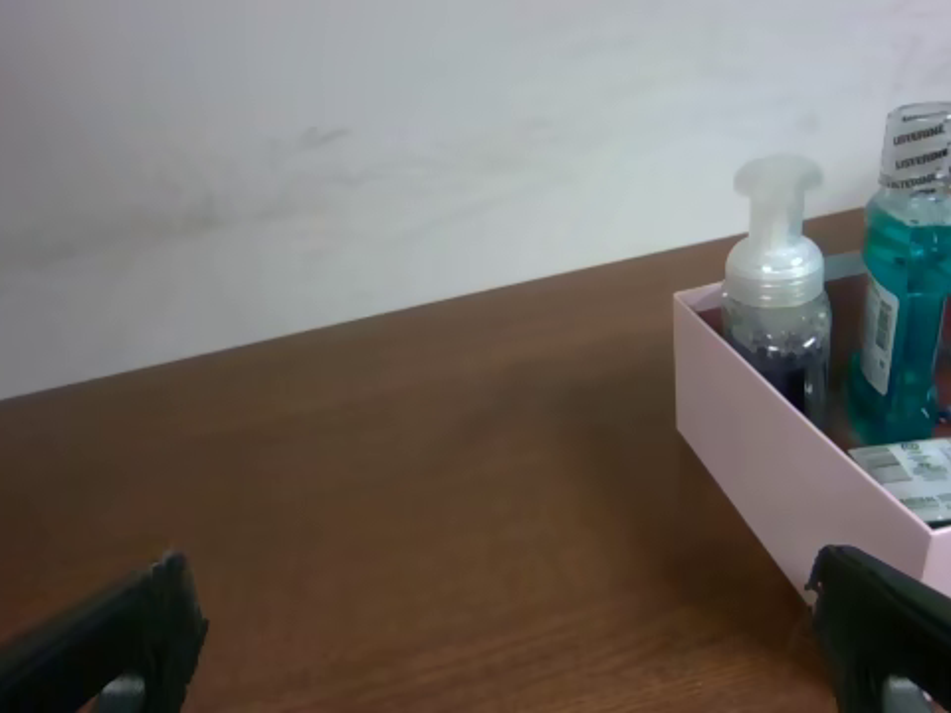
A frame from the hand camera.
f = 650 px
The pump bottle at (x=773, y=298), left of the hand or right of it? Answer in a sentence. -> Relative to my fingers, the pump bottle at (x=773, y=298) is on my right.
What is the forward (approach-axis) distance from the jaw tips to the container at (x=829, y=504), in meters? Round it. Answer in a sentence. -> Depth-wise, along the approach, the container at (x=829, y=504) lies in front of the fingers by 0.12m.
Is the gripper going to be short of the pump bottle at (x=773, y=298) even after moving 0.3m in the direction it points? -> no
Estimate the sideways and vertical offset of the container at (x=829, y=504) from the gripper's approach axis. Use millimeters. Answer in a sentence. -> In the gripper's frame, pointing the fingers straight at the container at (x=829, y=504) calls for a shift of 120mm right and 84mm down.
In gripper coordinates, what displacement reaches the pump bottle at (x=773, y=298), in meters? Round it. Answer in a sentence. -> Measured from the fingertips in the gripper's own frame, the pump bottle at (x=773, y=298) lies 0.12m right, 0.03m down and 0.20m forward.
